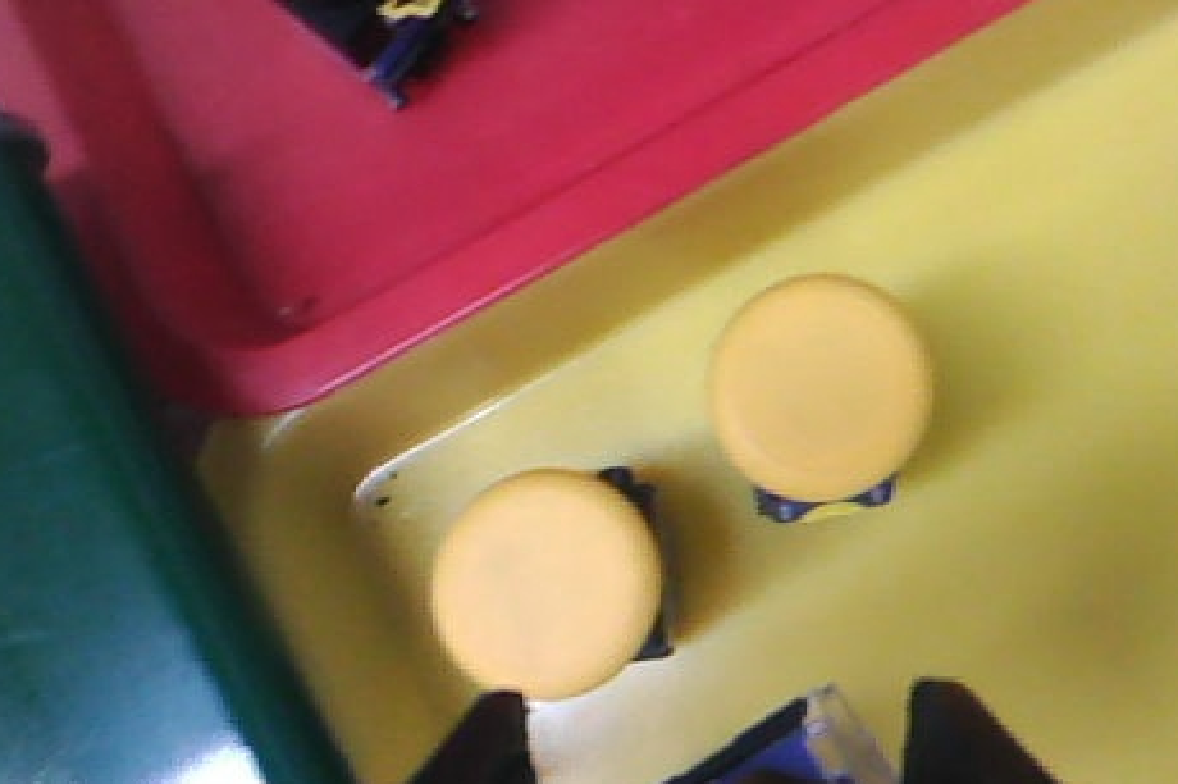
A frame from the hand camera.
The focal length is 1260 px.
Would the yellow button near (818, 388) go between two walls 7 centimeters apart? yes
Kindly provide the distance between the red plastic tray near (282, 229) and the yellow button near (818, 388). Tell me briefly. Estimated: 15 centimeters.
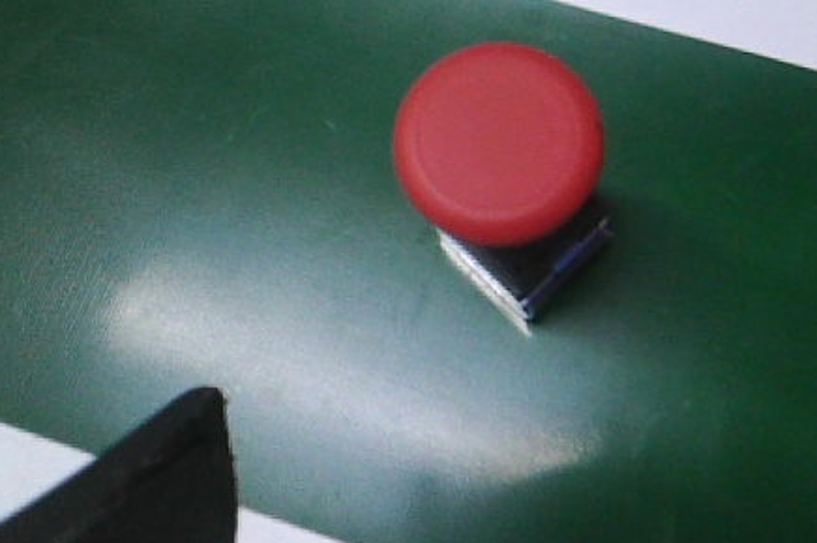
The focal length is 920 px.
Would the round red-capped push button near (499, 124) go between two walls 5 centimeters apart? yes
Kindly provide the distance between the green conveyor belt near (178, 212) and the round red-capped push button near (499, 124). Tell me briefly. Estimated: 12 centimeters.
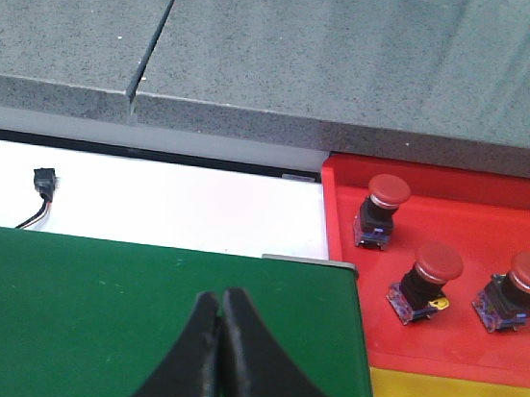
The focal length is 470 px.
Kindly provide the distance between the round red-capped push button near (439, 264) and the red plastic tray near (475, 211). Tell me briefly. Estimated: 20 centimeters.
